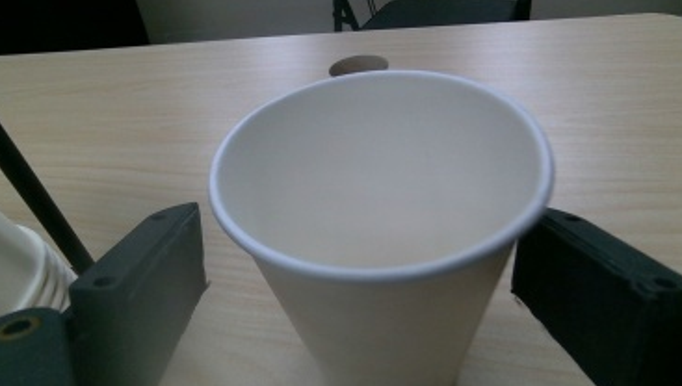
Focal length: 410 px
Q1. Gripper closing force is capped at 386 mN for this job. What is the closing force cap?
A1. 386 mN

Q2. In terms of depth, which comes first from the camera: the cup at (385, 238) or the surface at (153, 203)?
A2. the cup at (385, 238)

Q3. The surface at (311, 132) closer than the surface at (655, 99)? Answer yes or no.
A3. yes

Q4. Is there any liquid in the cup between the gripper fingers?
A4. No, it looks empty.

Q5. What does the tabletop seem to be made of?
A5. Light wood or wood laminate

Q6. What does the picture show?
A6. An empty white cup sits between two dark gripper fingers over a light wood-grain table, with stacked white cups at the left edge and part of a chair in the background.

